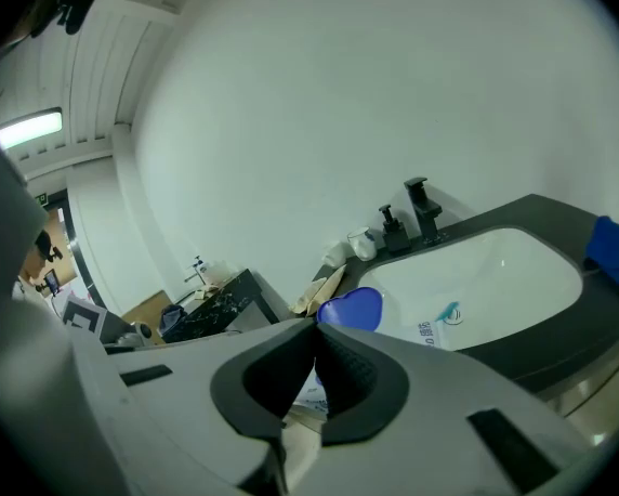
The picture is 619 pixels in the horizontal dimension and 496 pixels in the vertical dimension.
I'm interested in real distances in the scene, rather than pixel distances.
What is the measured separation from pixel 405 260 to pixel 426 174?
0.254 metres

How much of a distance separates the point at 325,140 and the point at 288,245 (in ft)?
1.353

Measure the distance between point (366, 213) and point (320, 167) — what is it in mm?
210

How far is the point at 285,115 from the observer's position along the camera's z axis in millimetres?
460

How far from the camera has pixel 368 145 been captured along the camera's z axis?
1.330 ft

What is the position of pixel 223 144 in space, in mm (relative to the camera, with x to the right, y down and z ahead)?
(-387, -450, 607)

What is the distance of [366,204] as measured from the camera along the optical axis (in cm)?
48.0

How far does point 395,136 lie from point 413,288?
43.0cm

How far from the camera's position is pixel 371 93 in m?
0.332

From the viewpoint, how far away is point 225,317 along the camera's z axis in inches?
25.91

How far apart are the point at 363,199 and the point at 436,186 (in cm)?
22.4

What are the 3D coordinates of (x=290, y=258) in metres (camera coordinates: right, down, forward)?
(-0.080, 0.044, 0.690)

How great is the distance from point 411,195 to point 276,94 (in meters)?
0.558

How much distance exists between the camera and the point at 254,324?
97.9cm

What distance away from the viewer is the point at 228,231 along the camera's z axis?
0.788 m

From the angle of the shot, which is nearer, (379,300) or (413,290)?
(379,300)

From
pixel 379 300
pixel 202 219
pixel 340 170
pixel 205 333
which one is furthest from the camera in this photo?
pixel 202 219

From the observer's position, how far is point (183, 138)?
70.1cm

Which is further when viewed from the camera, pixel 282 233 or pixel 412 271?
pixel 282 233

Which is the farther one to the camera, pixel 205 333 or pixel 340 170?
pixel 205 333

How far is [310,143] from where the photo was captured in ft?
1.546

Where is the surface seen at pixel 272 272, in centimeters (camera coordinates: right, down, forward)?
(-17.8, 11.6, 76.9)

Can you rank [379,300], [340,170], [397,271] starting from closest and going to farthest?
1. [379,300]
2. [397,271]
3. [340,170]
